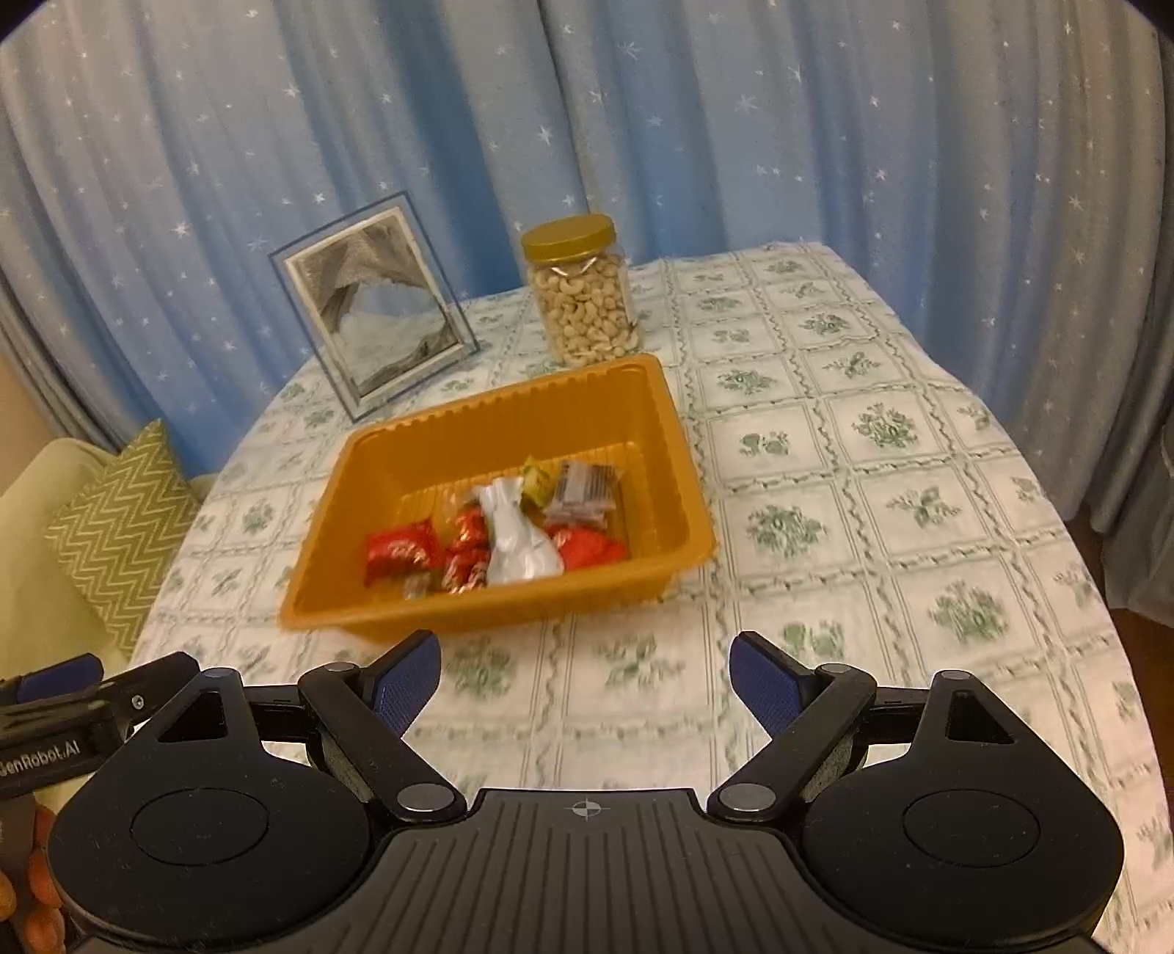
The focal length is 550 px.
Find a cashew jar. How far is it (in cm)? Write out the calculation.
Position in the image: (584, 298)
Edge pixels: (536, 301), (628, 279)
Apparent span = √((628 - 536)² + (301 - 279)²) = 95 px
Real span ≈ 9.3 cm
Distance from the camera = focal length × real span / apparent span = 550 × 9.3 / 95 = 53.8 cm
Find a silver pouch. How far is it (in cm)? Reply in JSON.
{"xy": [514, 540], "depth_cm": 36.0}
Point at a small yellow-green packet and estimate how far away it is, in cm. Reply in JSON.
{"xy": [538, 481], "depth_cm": 40.4}
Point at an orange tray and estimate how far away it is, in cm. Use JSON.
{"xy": [683, 470], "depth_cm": 31.6}
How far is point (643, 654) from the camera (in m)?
0.31
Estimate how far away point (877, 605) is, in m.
0.28
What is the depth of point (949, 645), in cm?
25.1
